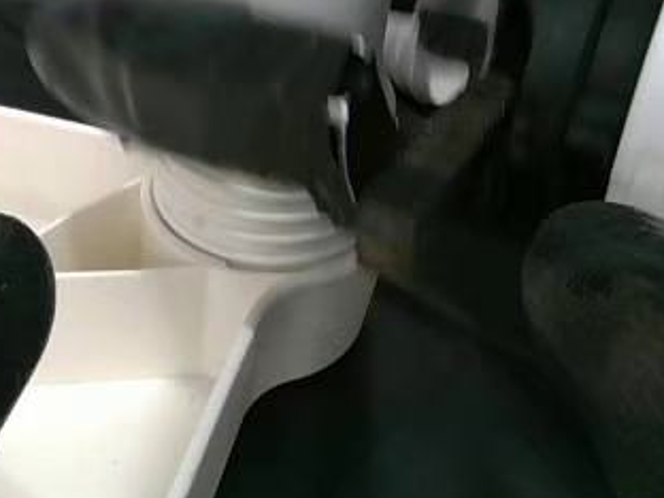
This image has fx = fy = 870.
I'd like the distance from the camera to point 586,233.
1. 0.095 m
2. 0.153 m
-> 1
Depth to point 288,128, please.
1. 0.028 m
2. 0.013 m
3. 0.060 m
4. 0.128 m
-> 4
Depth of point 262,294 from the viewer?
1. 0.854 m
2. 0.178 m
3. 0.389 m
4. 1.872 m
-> 2
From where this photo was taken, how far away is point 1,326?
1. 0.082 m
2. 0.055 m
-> 1
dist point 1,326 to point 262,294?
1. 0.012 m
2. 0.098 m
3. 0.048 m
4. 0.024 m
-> 2
